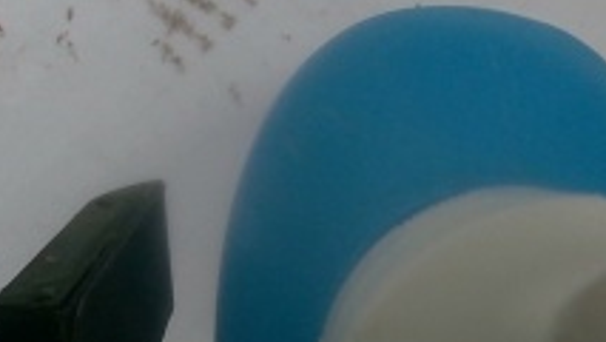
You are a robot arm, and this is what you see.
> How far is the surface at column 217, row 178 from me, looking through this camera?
22.4 cm
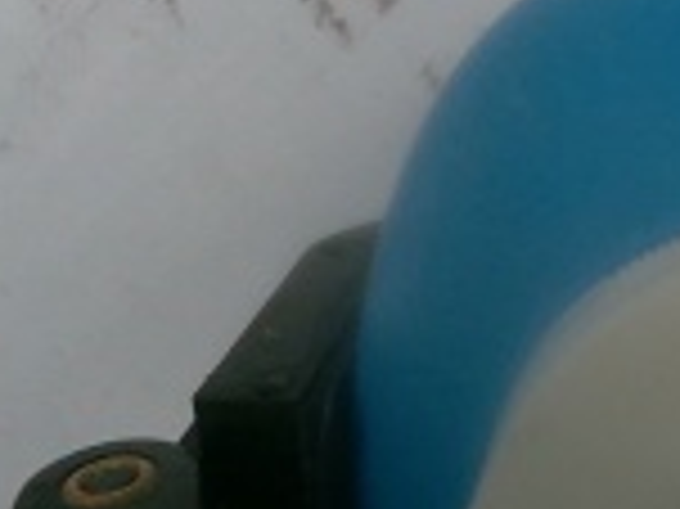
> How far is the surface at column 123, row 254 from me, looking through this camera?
24.2 cm
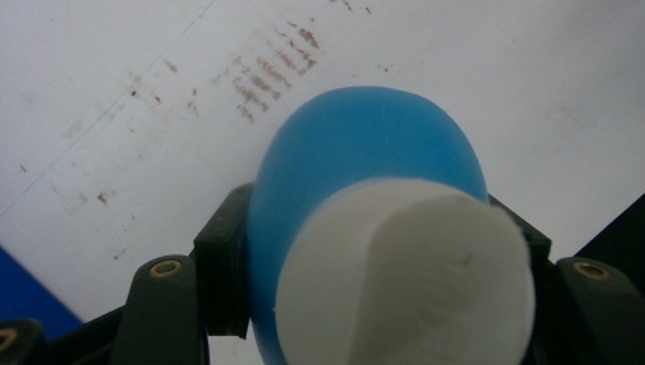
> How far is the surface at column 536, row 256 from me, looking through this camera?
7.5 cm
